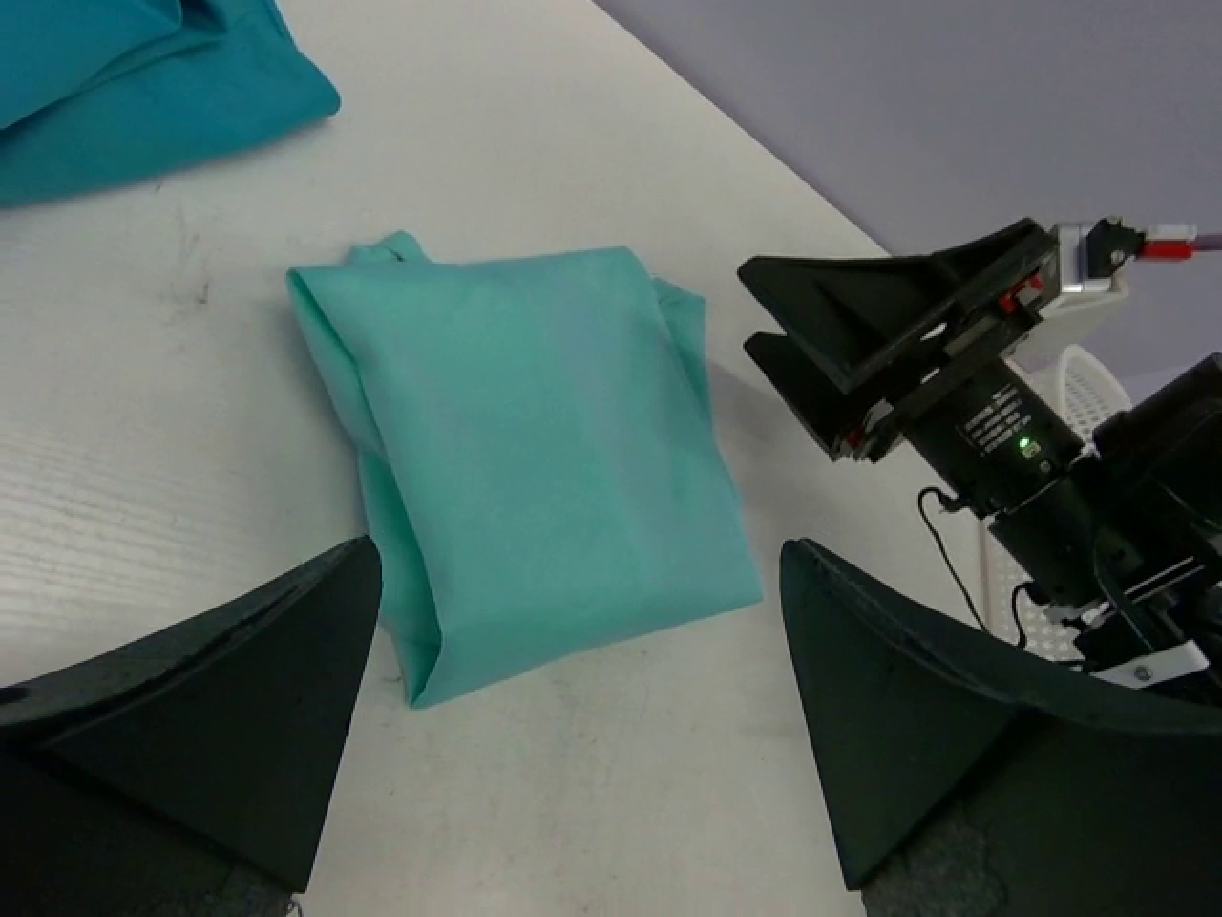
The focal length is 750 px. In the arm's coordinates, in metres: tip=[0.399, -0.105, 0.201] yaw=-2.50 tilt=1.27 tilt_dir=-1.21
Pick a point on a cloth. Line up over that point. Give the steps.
Cloth: pixel (524, 409)
Spot straight below the gripper: (275, 610)
Error right in the picture ≈ 0.082 m
Error up in the picture ≈ 0.090 m
Picture right, in the arm's axes = (cos(yaw), sin(yaw)) = (cos(-2.50), sin(-2.50)) = (-0.801, -0.598)
Picture up, in the arm's axes = (-sin(yaw), cos(yaw)) = (0.598, -0.801)
Move = error right · picture right + error up · picture up = 0.082 · (-0.801, -0.598) + 0.090 · (0.598, -0.801) = (-0.012, -0.121) m
New position = tip + move = (0.399, -0.105) + (-0.012, -0.121) = (0.387, -0.226) m
Length of the move = √((-0.012)² + (-0.121)²) = 0.122 m
Lined up before the move (within 0.02 m)? 0.122 ≥ 0.02, so no
